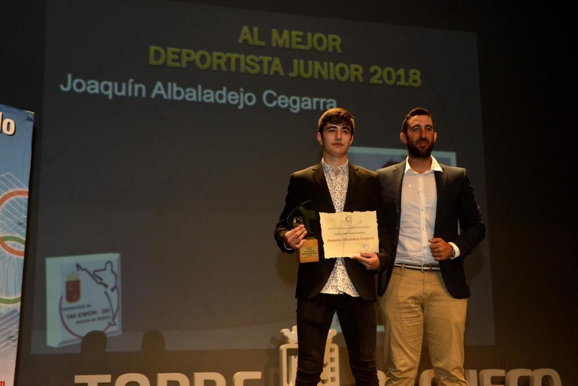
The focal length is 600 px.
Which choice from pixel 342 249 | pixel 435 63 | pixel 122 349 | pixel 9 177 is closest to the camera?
pixel 342 249

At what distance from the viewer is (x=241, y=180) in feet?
12.9

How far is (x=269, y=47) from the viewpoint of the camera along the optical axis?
412 cm

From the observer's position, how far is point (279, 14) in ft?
13.7

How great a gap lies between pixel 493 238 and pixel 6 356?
3.25m

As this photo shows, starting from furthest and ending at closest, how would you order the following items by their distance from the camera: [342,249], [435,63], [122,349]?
[435,63] > [122,349] > [342,249]

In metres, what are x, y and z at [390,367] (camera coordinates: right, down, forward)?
(0.46, 0.79, 2.71)

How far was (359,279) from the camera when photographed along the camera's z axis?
2473mm

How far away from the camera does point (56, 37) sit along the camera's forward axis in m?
3.74

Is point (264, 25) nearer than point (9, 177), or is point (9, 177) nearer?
point (9, 177)

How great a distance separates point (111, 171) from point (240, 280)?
107cm

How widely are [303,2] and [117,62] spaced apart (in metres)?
1.38

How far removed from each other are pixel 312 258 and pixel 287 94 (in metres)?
1.97

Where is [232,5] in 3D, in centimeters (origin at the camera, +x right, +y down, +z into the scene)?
(-39, -128, 409)

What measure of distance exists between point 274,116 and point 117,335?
5.69 ft

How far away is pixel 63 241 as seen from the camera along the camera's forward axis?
3609 millimetres

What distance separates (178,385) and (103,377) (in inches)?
18.5

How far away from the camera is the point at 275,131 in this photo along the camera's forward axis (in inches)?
160

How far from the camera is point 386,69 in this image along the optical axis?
14.1ft

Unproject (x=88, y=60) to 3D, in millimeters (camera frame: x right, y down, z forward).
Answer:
(-1274, -840, 3783)

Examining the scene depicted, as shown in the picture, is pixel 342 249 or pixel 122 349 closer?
pixel 342 249

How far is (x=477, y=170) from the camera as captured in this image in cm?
437

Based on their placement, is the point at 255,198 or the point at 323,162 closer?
the point at 323,162
